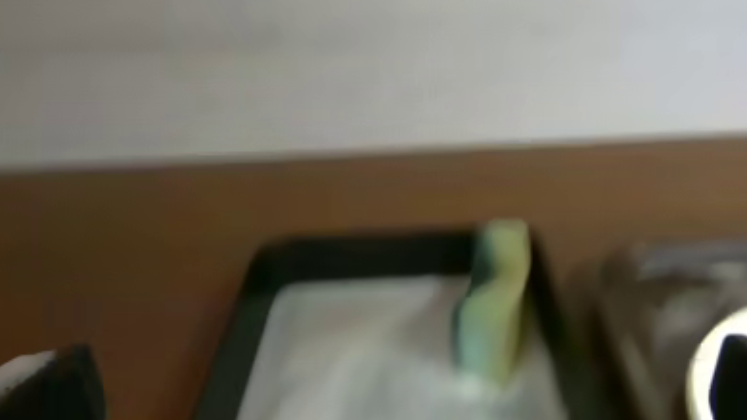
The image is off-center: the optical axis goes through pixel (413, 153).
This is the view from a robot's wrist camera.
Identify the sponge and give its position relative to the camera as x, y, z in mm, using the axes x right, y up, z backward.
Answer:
(38, -88, -332)
